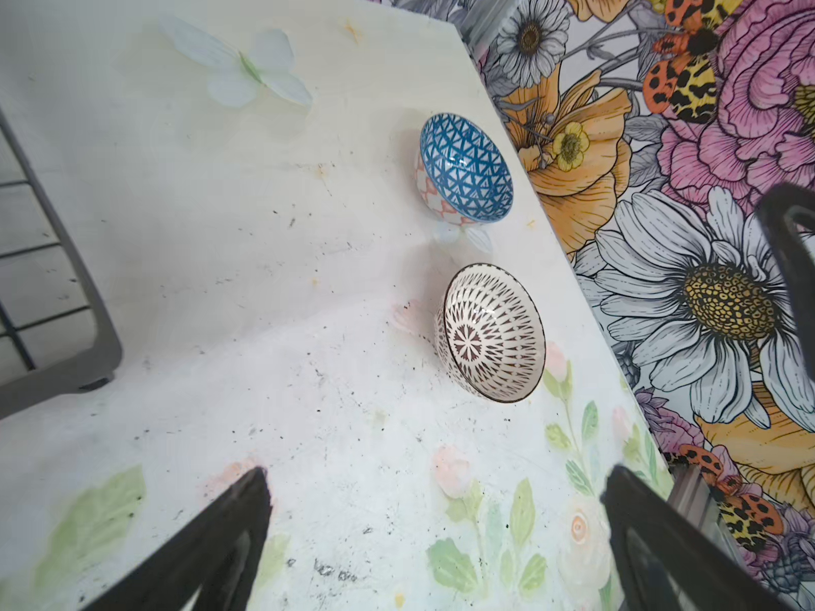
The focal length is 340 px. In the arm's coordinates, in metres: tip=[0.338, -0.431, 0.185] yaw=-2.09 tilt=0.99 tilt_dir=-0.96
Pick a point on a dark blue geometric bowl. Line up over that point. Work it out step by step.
Dark blue geometric bowl: at (466, 168)
Where the gripper would land: (299, 464)
Offset right in the image ≈ 0.139 m
Offset up in the image ≈ 0.291 m
Image right, in the arm's axes = (cos(yaw), sin(yaw)) = (cos(-2.09), sin(-2.09)) = (-0.496, -0.868)
Image up, in the arm's axes = (-sin(yaw), cos(yaw)) = (0.868, -0.496)
Move = offset right × image right + offset up × image up = 0.139 × (-0.496, -0.868) + 0.291 × (0.868, -0.496) = (0.184, -0.265) m
Goal = tip + move = (0.338, -0.431) + (0.184, -0.265) = (0.522, -0.696) m
Length of the move = √(0.184² + (-0.265)²) = 0.323 m
Already lined up (within 0.02 m)? 0.323 ≥ 0.02, so no
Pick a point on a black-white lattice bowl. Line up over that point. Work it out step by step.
Black-white lattice bowl: at (491, 334)
Where the gripper would land: (299, 464)
Offset right in the image ≈ 0.166 m
Offset up in the image ≈ 0.109 m
Image right, in the arm's axes = (cos(yaw), sin(yaw)) = (cos(-2.09), sin(-2.09)) = (-0.496, -0.868)
Image up, in the arm's axes = (-sin(yaw), cos(yaw)) = (0.868, -0.496)
Move = offset right × image right + offset up × image up = 0.166 × (-0.496, -0.868) + 0.109 × (0.868, -0.496) = (0.012, -0.198) m
Goal = tip + move = (0.338, -0.431) + (0.012, -0.198) = (0.350, -0.629) m
Length of the move = √(0.012² + (-0.198)²) = 0.198 m
Already lined up (within 0.02 m)? 0.198 ≥ 0.02, so no
